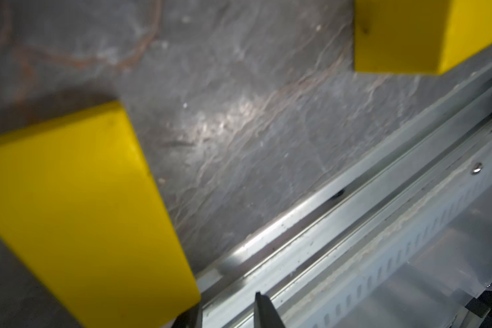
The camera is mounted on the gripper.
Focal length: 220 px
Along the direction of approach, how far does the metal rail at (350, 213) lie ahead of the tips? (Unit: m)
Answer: roughly 0.041 m
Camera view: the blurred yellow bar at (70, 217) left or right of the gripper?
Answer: left
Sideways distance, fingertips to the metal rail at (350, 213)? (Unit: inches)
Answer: right by 2.8 in
